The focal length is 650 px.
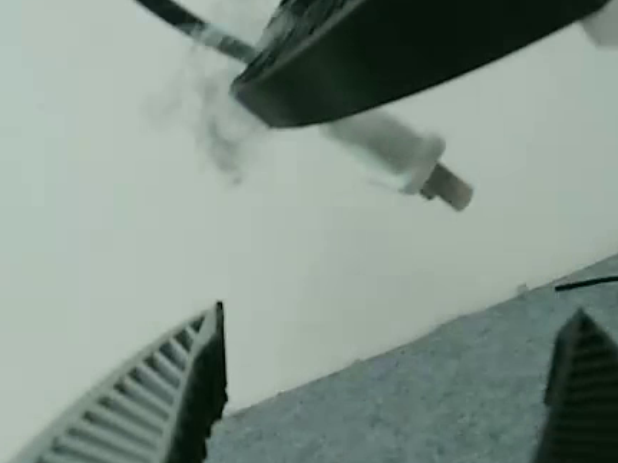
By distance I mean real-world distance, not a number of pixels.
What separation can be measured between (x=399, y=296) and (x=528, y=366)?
145 millimetres

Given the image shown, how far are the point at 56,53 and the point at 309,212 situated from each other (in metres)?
0.23

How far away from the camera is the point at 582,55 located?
1.881 ft

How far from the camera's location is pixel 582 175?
24.37 inches

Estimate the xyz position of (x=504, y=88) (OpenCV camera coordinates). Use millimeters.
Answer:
(168, -124, 560)

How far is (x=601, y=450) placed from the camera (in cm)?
8.6

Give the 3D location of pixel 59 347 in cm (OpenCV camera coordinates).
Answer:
(-19.6, 9.1, 50.9)

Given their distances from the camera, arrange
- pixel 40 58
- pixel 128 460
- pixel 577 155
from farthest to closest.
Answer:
pixel 577 155, pixel 40 58, pixel 128 460

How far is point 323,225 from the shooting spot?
1.799 feet

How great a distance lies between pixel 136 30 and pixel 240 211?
15.8 cm

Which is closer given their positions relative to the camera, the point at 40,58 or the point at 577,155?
the point at 40,58

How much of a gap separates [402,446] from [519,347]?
0.14 meters

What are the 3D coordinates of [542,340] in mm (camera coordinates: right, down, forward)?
(177, 83, 501)

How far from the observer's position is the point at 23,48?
433 mm

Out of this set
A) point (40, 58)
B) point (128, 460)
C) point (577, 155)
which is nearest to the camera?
point (128, 460)

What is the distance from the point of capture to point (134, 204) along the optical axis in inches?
19.33

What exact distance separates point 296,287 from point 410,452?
0.18 metres

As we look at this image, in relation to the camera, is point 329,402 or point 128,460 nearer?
point 128,460

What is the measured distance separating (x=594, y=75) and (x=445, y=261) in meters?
0.21

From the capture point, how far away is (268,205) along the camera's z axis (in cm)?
52.6

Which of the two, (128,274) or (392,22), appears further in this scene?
(128,274)

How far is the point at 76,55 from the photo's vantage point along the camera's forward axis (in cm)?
44.4

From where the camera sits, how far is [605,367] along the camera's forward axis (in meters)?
0.10
